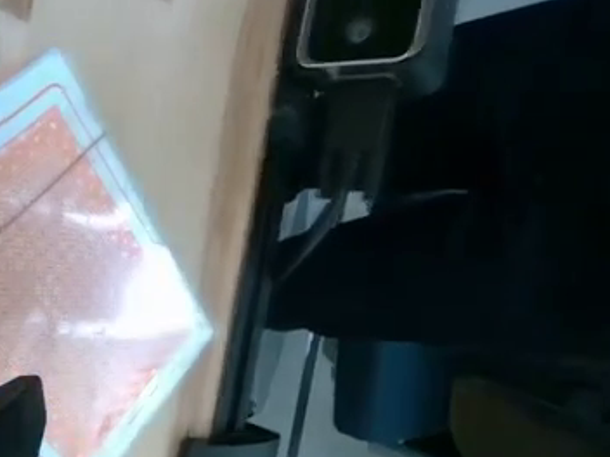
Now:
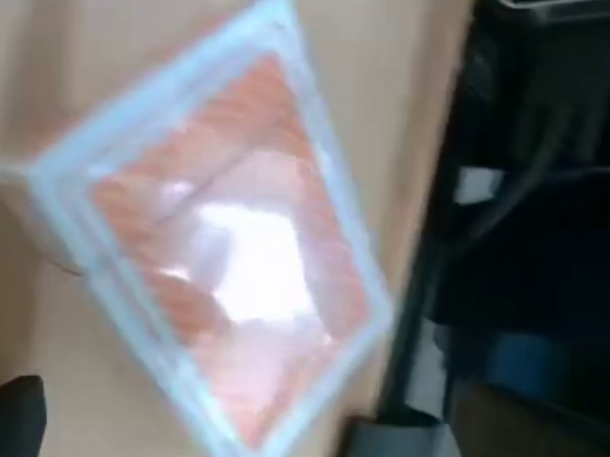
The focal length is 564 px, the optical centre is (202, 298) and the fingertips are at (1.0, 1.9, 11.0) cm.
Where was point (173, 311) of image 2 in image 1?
out of view
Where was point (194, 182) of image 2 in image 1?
out of view
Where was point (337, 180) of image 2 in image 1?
[139, 222]
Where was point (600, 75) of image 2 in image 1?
[380, 126]
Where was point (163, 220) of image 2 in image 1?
out of view
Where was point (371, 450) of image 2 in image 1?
out of view
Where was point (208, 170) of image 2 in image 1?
out of view
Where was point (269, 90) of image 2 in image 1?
[55, 146]
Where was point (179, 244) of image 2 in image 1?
out of view
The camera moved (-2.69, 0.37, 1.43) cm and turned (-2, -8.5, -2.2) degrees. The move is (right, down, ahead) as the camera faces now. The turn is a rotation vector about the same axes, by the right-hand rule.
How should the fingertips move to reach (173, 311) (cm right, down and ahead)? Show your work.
Match in image 1: out of view, so can't triangulate
Depth by eye ≈ 11.6 cm
Right of the camera = (x − centre x) × depth ÷ focal length = (173 − 202) × 11.6 ÷ 564 = -0.6 cm
Down from the camera = (y − centre y) × depth ÷ focal length = (311 − 298) × 11.6 ÷ 564 = 0.3 cm
From the fingertips = (right, down, depth) − fingertips = (-0.6, 0.3, 11.6) − (1.0, 1.9, 11.0) = (-1.6, -1.6, 0.6) cm
Is that point where the fingertips would close? maybe
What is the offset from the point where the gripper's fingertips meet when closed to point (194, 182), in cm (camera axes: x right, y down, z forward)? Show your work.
Match in image 1: out of view, so can't triangulate
Depth by eye ≈ 11.1 cm
Right of the camera = (x − centre x) × depth ÷ focal length = (194 − 202) × 11.1 ÷ 564 = -0.2 cm
Down from the camera = (y − centre y) × depth ÷ focal length = (182 − 298) × 11.1 ÷ 564 = -2.3 cm
From the fingertips = (right, down, depth) − fingertips = (-0.2, -2.3, 11.1) − (1.0, 1.9, 11.0) = (-1.2, -4.2, 0.1) cm
Is that point where the fingertips would close? no
